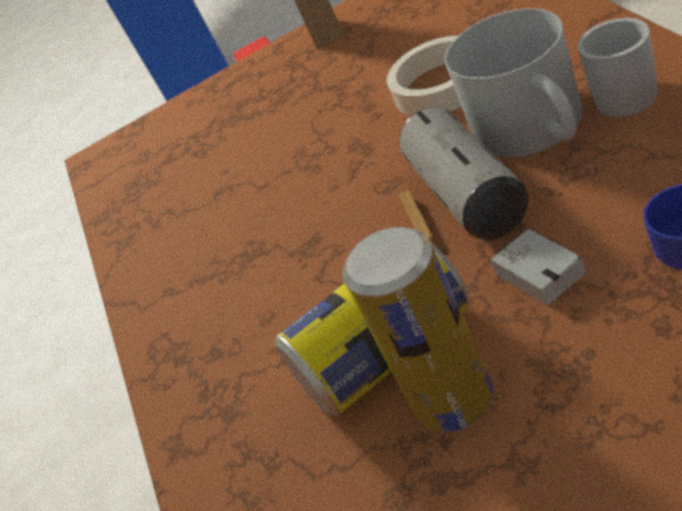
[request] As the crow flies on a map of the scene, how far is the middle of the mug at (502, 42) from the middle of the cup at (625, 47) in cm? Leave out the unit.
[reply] 8
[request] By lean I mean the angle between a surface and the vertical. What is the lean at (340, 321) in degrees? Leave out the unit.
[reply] 69
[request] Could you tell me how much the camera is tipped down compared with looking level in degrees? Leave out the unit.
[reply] 37
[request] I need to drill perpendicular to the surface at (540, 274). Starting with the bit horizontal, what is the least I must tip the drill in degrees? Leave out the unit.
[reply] 90
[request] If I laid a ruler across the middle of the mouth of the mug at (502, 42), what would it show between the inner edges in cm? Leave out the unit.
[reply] 9
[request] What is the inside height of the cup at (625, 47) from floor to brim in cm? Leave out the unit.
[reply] 5
